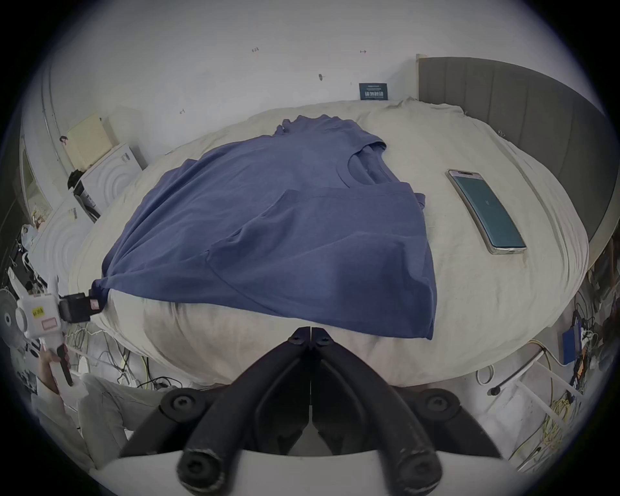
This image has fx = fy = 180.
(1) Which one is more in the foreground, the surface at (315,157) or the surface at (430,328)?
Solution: the surface at (430,328)
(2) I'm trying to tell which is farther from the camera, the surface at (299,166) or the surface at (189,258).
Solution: the surface at (299,166)
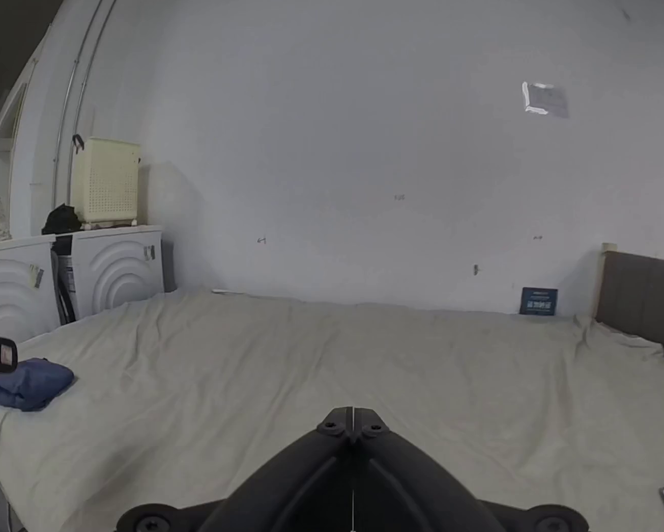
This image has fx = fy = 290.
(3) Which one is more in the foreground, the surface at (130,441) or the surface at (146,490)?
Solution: the surface at (146,490)
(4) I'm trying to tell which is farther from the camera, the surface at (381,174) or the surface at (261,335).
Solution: the surface at (381,174)
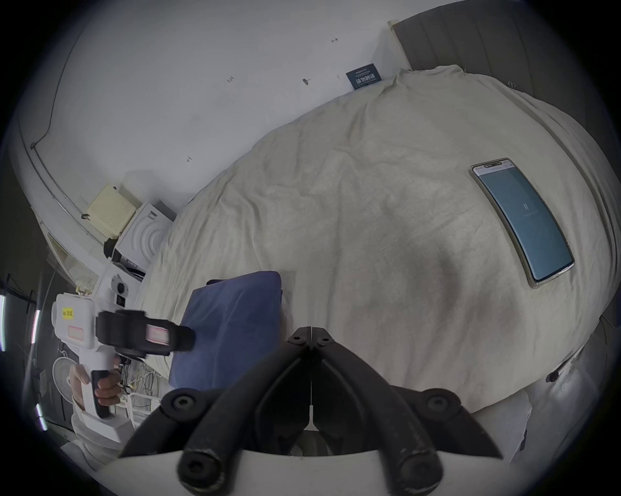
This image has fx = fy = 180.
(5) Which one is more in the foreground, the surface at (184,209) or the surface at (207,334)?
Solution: the surface at (207,334)
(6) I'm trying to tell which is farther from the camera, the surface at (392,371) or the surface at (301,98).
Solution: the surface at (301,98)
